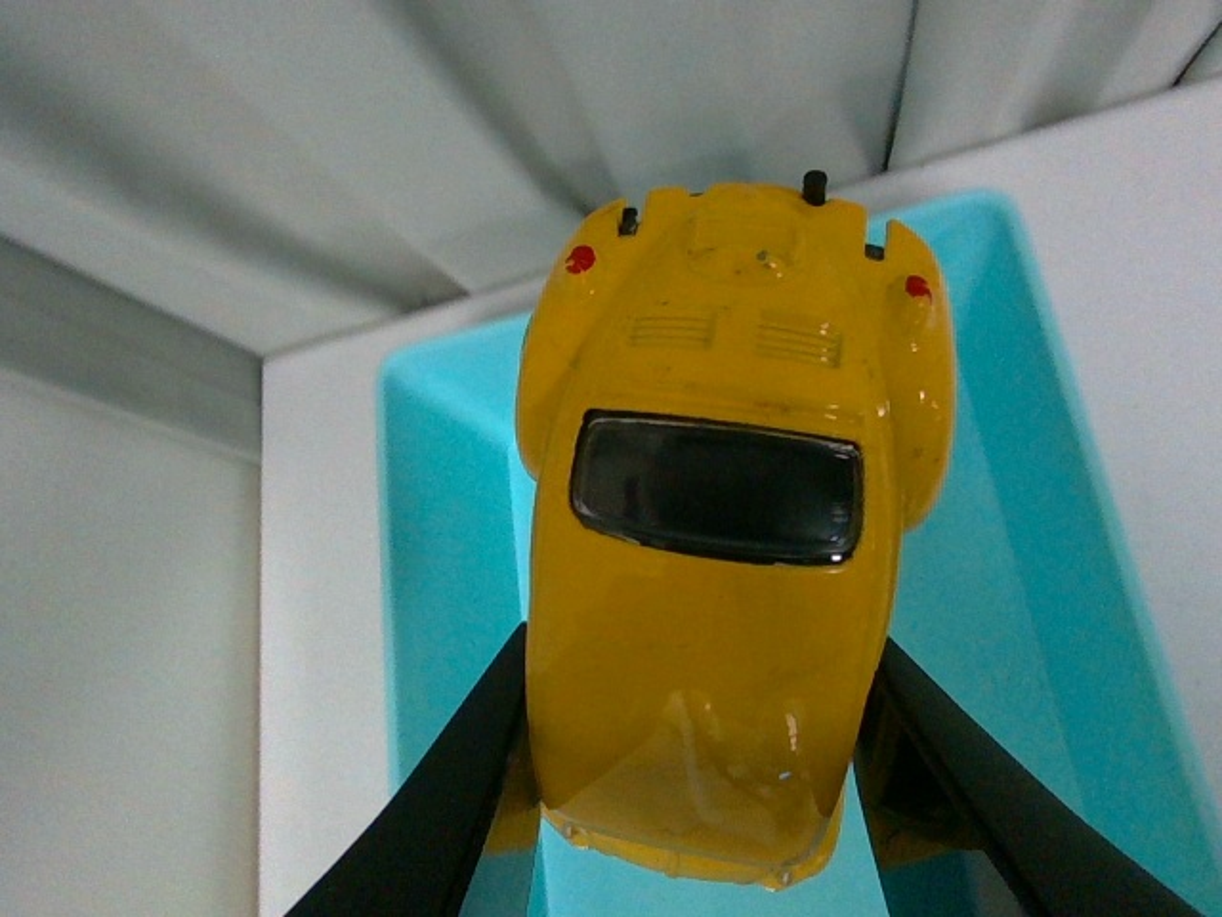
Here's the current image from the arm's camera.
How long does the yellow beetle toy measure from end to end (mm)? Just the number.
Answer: 78
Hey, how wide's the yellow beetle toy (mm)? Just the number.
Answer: 36
